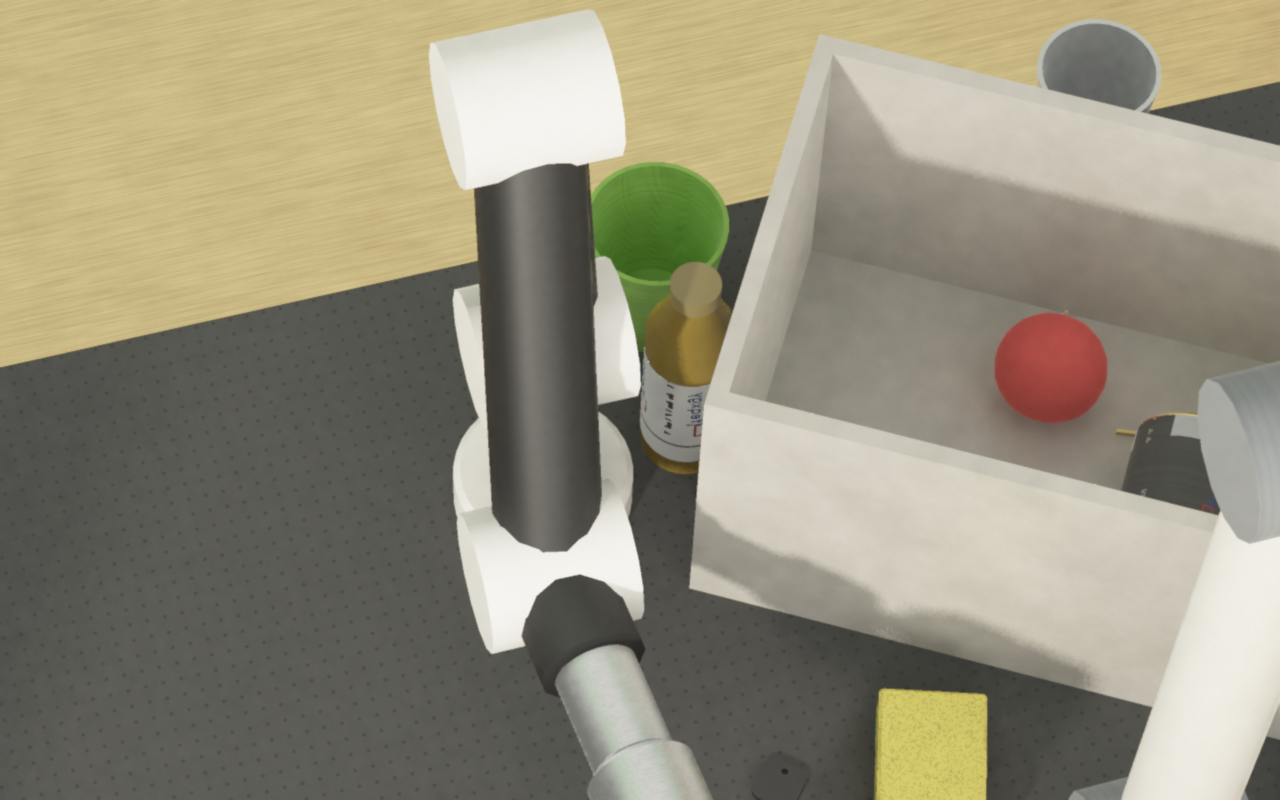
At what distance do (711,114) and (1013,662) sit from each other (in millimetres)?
1243

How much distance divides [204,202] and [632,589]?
4.300 feet

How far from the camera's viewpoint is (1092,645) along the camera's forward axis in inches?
110.00

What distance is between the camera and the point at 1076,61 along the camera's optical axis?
2.98 meters

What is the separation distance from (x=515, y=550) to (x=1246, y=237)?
1.597ft

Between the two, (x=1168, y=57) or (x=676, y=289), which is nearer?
(x=676, y=289)

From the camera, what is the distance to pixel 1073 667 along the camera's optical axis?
9.262ft

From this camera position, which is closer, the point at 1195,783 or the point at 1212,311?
the point at 1195,783

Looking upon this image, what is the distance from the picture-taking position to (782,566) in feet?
9.23

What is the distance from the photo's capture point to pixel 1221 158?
9.129ft

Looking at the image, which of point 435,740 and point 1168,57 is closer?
point 435,740

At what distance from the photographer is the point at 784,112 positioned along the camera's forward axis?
13.155 ft

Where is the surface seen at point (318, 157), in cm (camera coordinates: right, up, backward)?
(-26.6, 20.1, -397.4)

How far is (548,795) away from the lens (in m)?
2.80

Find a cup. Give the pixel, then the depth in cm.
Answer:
(656, 230), 294.6 cm

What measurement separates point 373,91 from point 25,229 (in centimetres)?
31.4

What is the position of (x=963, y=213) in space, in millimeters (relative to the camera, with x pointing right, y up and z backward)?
(196, 113, -2905)

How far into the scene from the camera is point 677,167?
289.8 cm
